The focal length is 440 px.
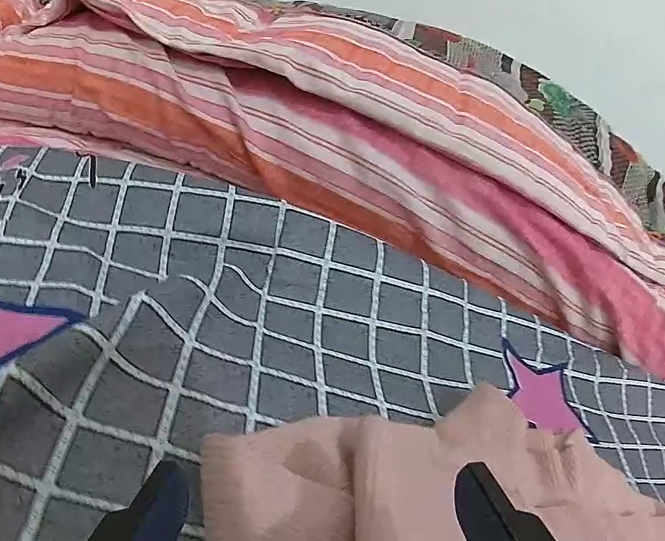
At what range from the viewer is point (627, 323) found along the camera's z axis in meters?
0.412

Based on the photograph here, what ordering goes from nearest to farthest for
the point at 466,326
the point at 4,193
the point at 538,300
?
the point at 4,193 → the point at 466,326 → the point at 538,300

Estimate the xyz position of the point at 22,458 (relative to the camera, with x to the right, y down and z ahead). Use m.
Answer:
(-0.128, 0.070, 0.136)

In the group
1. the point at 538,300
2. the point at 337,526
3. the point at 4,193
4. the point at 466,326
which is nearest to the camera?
the point at 337,526

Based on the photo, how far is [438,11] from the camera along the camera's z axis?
53.9 cm

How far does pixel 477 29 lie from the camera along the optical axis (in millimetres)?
538

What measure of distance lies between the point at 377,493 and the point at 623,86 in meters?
0.679

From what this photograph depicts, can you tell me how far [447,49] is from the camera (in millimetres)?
479

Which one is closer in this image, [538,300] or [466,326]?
[466,326]

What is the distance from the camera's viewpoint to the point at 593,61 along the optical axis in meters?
0.525

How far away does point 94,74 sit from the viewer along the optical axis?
370 millimetres

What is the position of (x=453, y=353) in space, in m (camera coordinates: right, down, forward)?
(0.098, 0.065, 0.345)

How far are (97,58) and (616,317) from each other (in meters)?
0.603

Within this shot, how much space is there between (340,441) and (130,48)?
1.335 feet

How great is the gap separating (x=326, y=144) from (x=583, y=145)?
34.8 centimetres

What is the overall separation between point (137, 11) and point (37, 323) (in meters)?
0.337

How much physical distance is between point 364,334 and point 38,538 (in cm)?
25.9

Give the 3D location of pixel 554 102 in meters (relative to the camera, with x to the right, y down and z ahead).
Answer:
(0.289, -0.235, 0.507)

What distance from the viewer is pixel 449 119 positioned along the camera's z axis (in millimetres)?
387

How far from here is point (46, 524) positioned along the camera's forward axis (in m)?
0.119

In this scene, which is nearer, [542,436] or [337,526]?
[337,526]

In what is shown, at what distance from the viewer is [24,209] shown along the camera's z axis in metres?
0.268

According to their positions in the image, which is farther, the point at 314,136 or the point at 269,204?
the point at 314,136
